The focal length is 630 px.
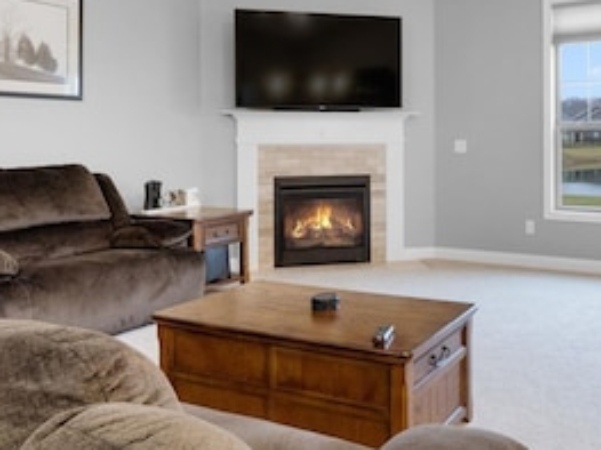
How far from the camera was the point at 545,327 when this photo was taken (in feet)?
12.2

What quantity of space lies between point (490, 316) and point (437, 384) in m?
1.93

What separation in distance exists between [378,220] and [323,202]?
0.55 meters

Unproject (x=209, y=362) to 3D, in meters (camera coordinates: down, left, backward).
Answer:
(0.49, 0.30, -2.50)

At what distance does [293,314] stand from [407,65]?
13.2 ft

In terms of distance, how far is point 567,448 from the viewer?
228 centimetres

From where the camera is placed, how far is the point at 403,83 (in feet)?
19.5

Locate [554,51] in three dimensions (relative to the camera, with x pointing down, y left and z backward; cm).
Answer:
(-156, -228, -522)

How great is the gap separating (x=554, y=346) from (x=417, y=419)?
160cm

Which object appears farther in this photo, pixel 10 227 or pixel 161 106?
pixel 161 106

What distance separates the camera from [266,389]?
2.35m

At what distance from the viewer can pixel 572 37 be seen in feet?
16.7

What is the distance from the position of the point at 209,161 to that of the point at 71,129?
1262mm

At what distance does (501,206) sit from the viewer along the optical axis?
5674mm

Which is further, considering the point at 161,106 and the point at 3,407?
the point at 161,106

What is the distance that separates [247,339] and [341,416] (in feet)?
1.42

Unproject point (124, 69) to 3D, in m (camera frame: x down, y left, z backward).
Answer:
(-1.20, 1.26, -5.12)

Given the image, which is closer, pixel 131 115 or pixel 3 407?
pixel 3 407

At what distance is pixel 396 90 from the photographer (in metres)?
5.73

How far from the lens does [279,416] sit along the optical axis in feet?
7.64

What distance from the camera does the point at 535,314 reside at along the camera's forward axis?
400 centimetres

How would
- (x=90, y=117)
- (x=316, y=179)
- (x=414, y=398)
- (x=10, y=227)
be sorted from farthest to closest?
(x=316, y=179) → (x=90, y=117) → (x=10, y=227) → (x=414, y=398)

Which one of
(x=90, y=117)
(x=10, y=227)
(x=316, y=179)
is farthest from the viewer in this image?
(x=316, y=179)
